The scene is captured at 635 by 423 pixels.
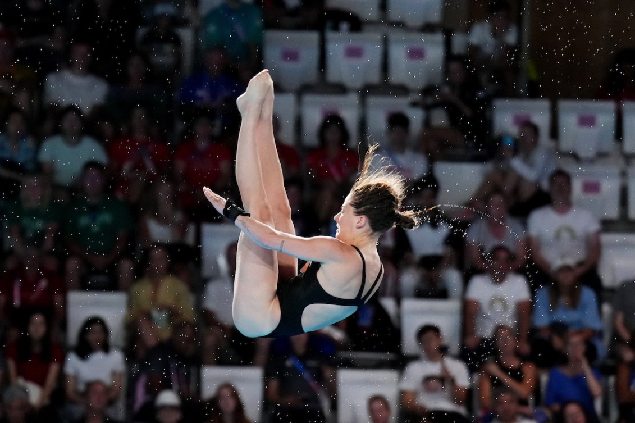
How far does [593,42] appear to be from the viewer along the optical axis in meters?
19.6

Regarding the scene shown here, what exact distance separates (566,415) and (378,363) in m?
1.48

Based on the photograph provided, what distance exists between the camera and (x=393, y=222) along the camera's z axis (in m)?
8.56

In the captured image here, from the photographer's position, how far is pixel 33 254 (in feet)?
48.6

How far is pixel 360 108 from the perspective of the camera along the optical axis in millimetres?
17078

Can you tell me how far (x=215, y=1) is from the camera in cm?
1825

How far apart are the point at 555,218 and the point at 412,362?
2.27 meters

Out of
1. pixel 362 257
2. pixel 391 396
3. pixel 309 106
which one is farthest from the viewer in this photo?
pixel 309 106

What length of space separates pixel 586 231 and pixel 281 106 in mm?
2944

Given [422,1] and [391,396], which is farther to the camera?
[422,1]

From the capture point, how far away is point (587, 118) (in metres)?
17.4

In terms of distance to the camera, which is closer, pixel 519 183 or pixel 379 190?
pixel 379 190

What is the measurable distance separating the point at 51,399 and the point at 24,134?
3.13 metres

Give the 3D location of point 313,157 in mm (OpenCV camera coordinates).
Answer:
(-32, -444, 16094)

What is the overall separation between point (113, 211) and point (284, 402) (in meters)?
2.62

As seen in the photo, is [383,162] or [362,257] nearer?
[362,257]

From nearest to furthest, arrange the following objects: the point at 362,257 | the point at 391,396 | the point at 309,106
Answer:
the point at 362,257 < the point at 391,396 < the point at 309,106

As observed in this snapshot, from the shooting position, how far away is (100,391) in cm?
1362

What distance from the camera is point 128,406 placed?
1375 cm

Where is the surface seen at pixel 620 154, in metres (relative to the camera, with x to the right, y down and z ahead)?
(2.68, -0.51, 17.28)

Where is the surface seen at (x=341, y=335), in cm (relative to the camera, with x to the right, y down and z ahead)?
(17, 90, 1416)

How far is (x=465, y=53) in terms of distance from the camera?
18062 mm

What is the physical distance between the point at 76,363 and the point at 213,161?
2542mm
